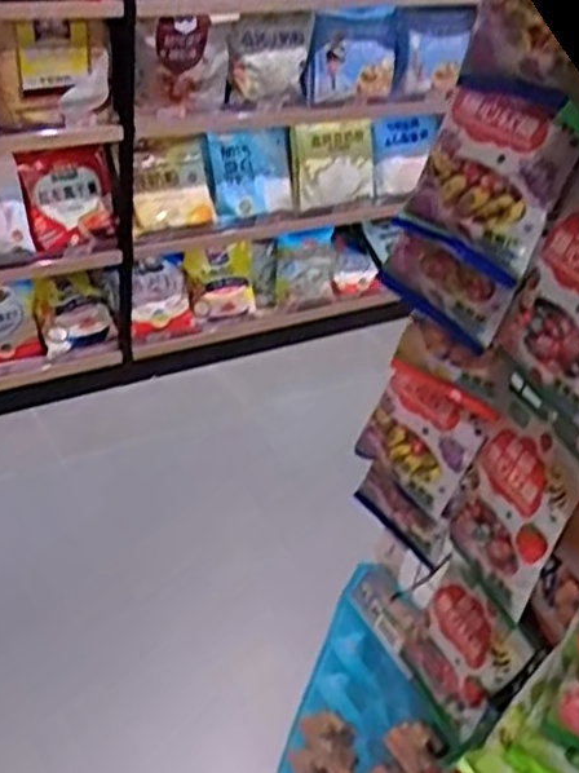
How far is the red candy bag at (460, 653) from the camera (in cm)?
93.3
